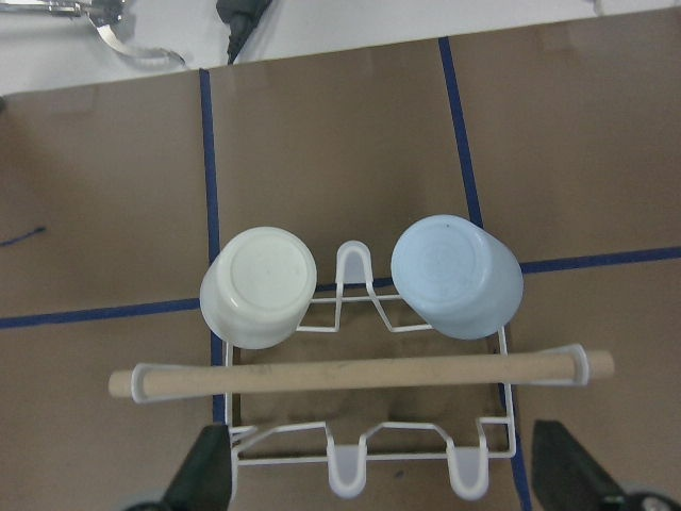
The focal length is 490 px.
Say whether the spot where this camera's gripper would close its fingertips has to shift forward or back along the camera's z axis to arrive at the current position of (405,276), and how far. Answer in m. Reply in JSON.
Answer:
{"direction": "forward", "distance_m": 0.131}

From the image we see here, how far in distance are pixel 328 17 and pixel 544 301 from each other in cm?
40.1

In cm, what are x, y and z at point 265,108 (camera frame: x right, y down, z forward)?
(-7.4, -14.2, 47.5)

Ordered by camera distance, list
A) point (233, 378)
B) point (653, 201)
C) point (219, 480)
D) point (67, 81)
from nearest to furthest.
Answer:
1. point (219, 480)
2. point (233, 378)
3. point (653, 201)
4. point (67, 81)

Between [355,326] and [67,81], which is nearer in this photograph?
[355,326]

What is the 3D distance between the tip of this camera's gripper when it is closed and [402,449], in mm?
259

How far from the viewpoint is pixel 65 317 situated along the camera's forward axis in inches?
17.54

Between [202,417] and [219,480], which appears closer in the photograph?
[219,480]

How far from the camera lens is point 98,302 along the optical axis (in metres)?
0.446

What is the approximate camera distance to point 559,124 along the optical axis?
44.9 cm

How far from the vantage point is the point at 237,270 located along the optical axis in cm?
27.6

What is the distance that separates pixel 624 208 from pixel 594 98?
10.6cm

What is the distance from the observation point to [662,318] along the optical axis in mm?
404

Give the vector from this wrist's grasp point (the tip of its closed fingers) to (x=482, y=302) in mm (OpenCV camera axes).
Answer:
(68, -31, 123)

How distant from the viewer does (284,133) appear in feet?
1.536

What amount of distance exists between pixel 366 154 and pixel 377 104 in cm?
5.1

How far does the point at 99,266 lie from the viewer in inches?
17.85

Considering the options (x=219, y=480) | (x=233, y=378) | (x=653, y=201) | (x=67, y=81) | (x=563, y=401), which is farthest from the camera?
(x=67, y=81)

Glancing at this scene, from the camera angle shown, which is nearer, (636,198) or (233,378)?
(233,378)

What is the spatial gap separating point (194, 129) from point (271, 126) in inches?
2.99

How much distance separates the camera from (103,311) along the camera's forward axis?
444 mm

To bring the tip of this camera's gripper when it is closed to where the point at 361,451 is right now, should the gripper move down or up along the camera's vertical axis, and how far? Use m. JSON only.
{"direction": "down", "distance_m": 0.042}

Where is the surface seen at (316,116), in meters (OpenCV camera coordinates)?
(-0.025, -0.132, 0.469)

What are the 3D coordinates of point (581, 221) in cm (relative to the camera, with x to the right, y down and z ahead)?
(20.6, -2.9, 42.8)

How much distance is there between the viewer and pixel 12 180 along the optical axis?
0.481 meters

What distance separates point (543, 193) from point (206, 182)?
0.305 m

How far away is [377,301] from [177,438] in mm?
202
